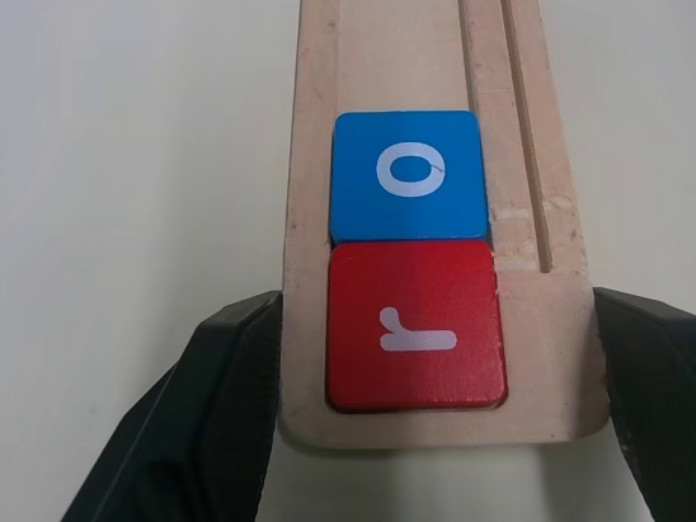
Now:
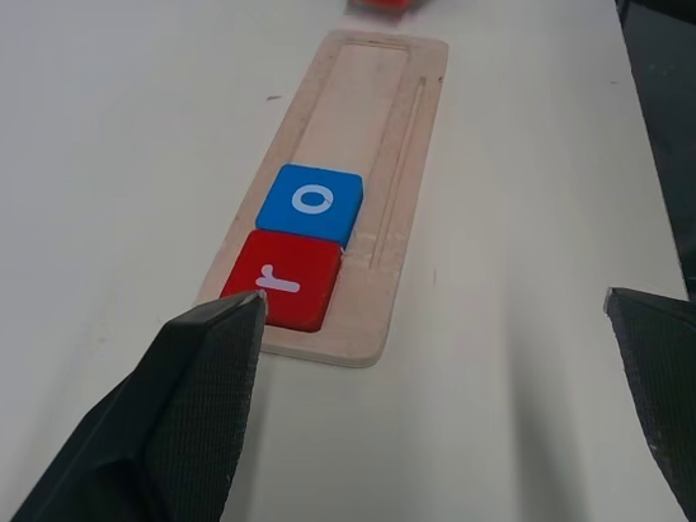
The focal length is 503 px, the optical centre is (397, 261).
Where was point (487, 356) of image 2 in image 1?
out of view
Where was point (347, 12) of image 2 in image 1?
out of view
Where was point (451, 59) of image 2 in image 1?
out of view
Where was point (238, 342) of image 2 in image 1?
on the gripper
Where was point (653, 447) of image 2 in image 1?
on the gripper
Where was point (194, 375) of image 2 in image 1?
on the gripper
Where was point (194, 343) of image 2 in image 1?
on the gripper
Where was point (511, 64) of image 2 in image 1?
out of view
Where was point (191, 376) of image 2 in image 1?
on the gripper
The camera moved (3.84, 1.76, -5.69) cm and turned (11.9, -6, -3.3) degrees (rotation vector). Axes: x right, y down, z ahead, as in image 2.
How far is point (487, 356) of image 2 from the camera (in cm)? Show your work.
In image 1: out of view, so can't triangulate
Estimated depth ≈ 13.5 cm
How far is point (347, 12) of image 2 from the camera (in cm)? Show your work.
In image 1: out of view, so can't triangulate
Estimated depth ≈ 24.5 cm
